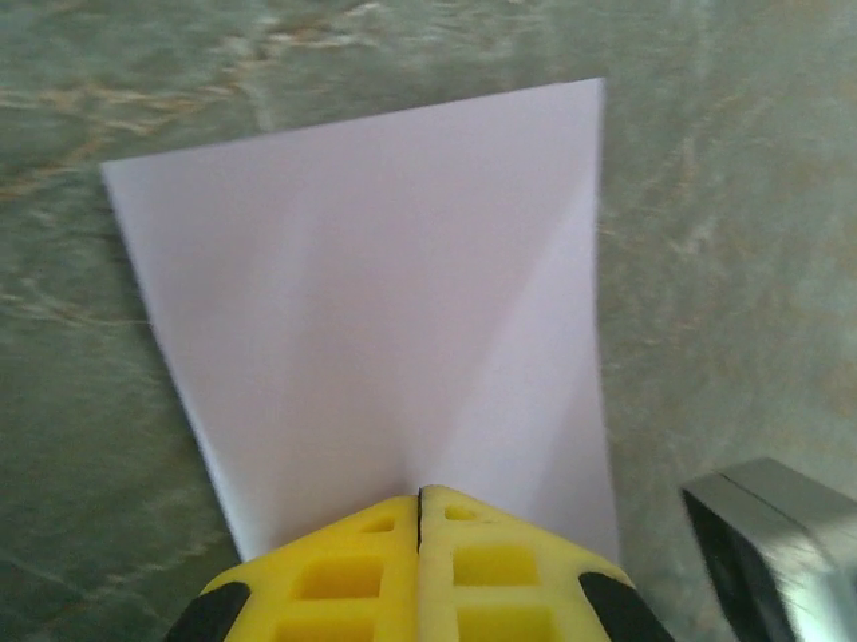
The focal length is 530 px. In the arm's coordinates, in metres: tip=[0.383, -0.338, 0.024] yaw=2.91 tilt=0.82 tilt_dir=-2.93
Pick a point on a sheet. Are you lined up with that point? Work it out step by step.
Sheet: at (390, 296)
Where the gripper would land if lowered straight down: (405, 505)
Offset right in the image ≈ -0.003 m
Offset up in the image ≈ 0.039 m
Image right, in the arm's axes = (cos(yaw), sin(yaw)) = (cos(2.91), sin(2.91)) = (-0.973, 0.230)
Image up, in the arm's axes = (-sin(yaw), cos(yaw)) = (-0.230, -0.973)
Move = offset right × image right + offset up × image up = -0.003 × (-0.973, 0.230) + 0.039 × (-0.230, -0.973) = (-0.006, -0.039) m
Goal = tip + move = (0.383, -0.338) + (-0.006, -0.039) = (0.377, -0.377) m
Distance to move = √((-0.006)² + (-0.039)²) = 0.039 m
Lined up (within 0.02 m)? 0.039 ≥ 0.02, so no
